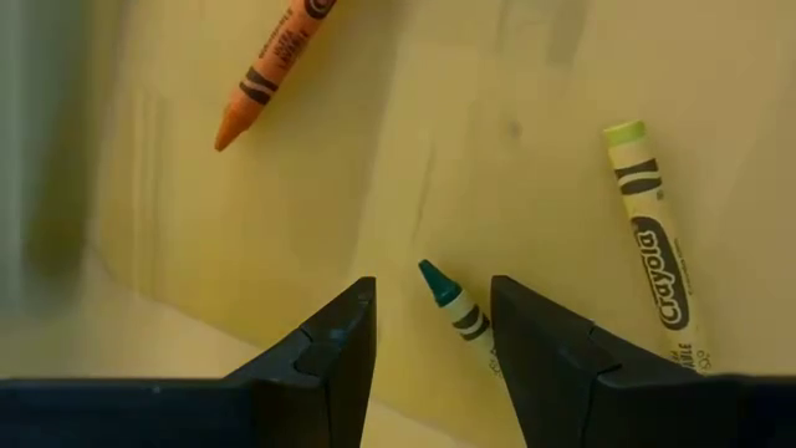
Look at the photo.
Query: Operator question: how far should I jog the arm left/right and up/down to center on the crayon seen at (634, 162) in inches? Digits only. Count right and up as positive.
Result: (1.7, 1.5)
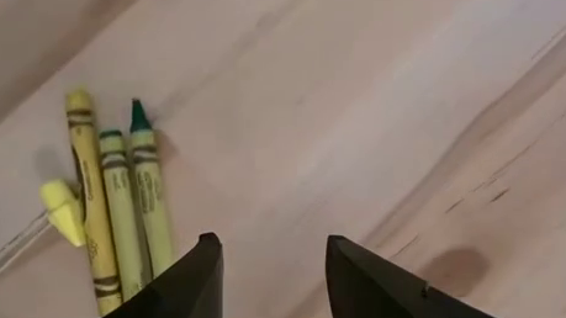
Query: Operator question: how far should I jog the arm left/right and up/down to center on the yellow crayon seen at (110, 138) in inches? Digits only. Positive means right and up.
Result: (-2.3, 0.8)
